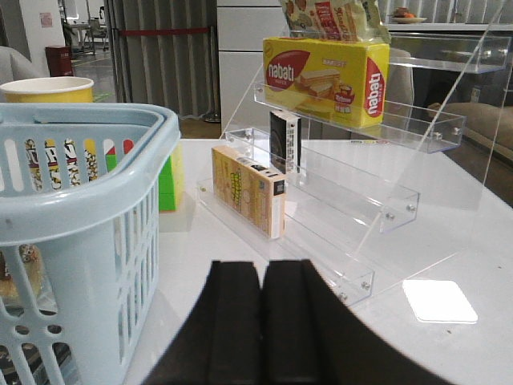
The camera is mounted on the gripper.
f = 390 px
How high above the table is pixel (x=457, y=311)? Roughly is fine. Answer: 0 cm
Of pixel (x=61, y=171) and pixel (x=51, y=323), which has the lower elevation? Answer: pixel (x=51, y=323)
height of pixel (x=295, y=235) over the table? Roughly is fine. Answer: 0 cm
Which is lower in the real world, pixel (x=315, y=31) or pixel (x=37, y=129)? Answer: pixel (x=37, y=129)
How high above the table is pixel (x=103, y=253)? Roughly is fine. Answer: 14 cm
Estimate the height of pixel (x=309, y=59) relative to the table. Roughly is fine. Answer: 22 cm
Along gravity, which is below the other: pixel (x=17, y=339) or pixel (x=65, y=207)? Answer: pixel (x=17, y=339)
